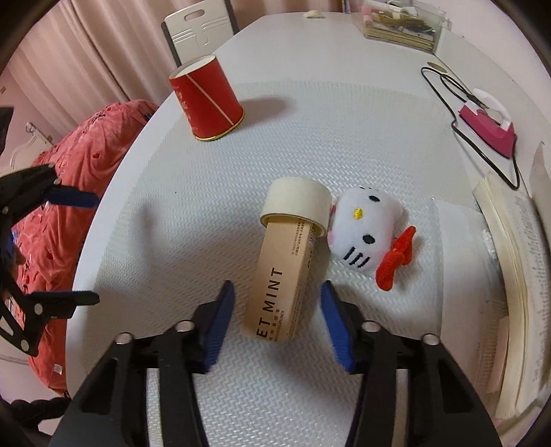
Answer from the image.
Which one is less deep in the scene, the surface at <209, 406> or the surface at <390, 160>? It's the surface at <209, 406>.
Work out how far the surface at <404, 153> is from the camera's viewpoint. Maybe 15.7 centimeters.
Checking: how far is the surface at <424, 172> from the surface at <390, 160>? Around 3.4 centimeters.
What is the depth value of the surface at <424, 172>? The depth is 14.6 centimeters.
Which object, the surface at <205, 83> or the surface at <155, 351>, has more distance to the camera? The surface at <205, 83> is deeper.
